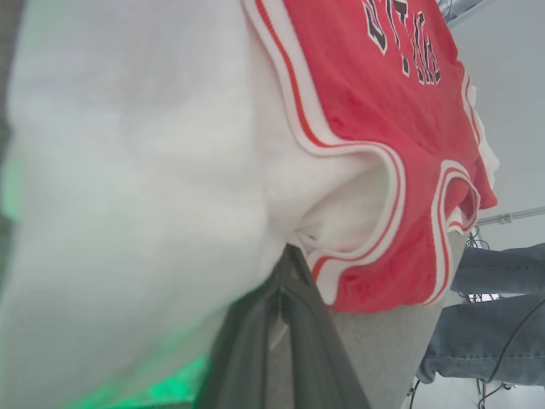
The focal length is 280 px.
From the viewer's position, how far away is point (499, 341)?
551 millimetres

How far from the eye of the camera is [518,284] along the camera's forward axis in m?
0.759

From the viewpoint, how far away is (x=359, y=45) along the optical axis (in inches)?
4.80

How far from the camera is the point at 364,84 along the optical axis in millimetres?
120

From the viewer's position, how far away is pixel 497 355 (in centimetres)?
54.7

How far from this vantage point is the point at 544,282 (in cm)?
70.1

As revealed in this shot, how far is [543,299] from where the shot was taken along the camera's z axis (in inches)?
21.37

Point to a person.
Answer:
(543, 318)
